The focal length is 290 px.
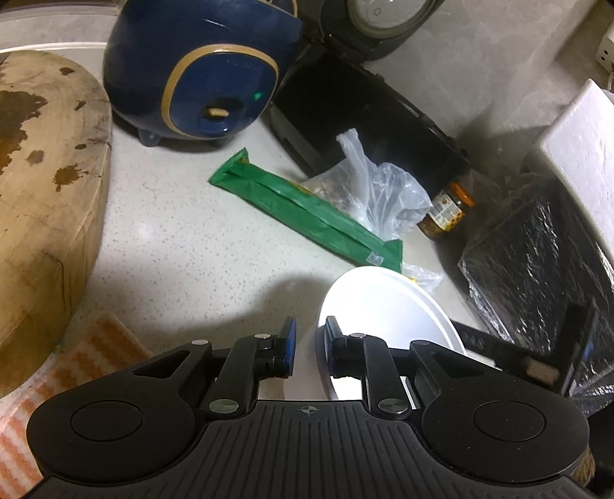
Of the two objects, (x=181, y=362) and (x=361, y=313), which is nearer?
(x=181, y=362)

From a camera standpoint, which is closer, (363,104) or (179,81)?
(179,81)

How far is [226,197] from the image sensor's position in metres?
0.28

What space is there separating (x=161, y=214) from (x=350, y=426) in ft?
0.76

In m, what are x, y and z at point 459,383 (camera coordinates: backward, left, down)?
(-0.064, -0.041, 0.035)

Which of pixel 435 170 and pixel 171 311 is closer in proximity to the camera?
pixel 171 311

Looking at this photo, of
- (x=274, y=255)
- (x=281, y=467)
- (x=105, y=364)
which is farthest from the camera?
(x=274, y=255)

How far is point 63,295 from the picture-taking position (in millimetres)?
113

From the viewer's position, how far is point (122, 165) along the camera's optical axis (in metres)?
0.23

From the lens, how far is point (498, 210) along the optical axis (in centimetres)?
41.4

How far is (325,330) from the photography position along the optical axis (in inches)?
5.04

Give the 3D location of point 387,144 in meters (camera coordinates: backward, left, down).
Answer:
(-0.315, -0.095, -0.131)

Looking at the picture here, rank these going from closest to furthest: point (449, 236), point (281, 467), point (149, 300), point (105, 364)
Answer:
point (281, 467), point (105, 364), point (149, 300), point (449, 236)

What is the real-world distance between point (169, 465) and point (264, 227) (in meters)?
0.26

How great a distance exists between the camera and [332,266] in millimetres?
311

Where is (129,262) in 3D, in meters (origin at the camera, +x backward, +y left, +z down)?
(-0.182, 0.132, 0.007)

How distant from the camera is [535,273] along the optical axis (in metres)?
0.36

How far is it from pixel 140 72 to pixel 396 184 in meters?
0.29

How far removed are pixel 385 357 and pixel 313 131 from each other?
1.138 ft

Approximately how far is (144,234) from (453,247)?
1.882 feet

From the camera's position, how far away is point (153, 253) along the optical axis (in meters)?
0.20

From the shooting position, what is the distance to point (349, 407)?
0.201 ft

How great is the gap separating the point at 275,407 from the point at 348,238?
254 mm
